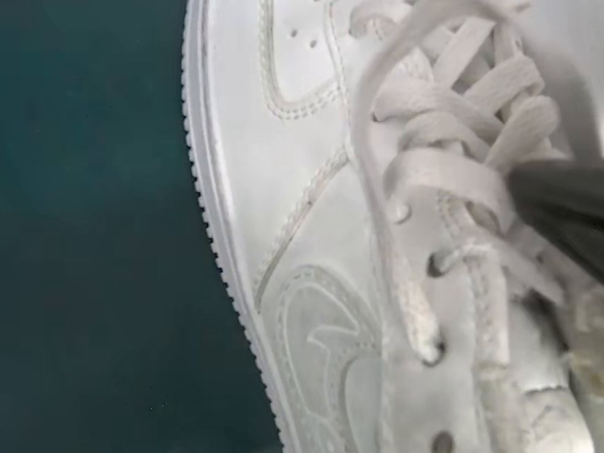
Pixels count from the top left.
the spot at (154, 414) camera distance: 15.5 cm
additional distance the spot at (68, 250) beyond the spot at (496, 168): 6.7 cm
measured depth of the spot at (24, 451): 14.7 cm
